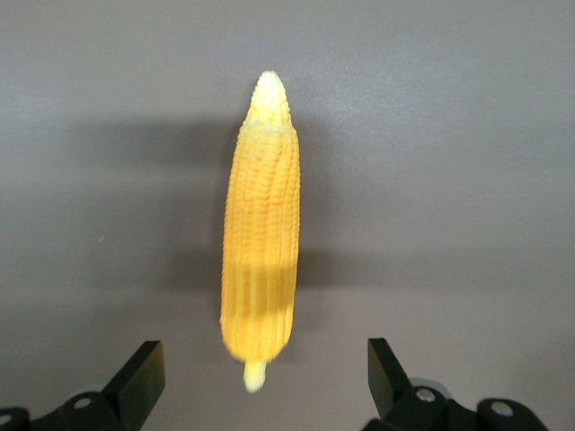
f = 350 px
By how much, and which way, is the stiff corn off to the side of the gripper? [metres]
Answer: left: 0.005 m
in gripper frame, up/down to the stiff corn? [metres]
Answer: up: 0.039 m
Distance of the stiff corn from the lens? [metres]
Answer: 0.202 m
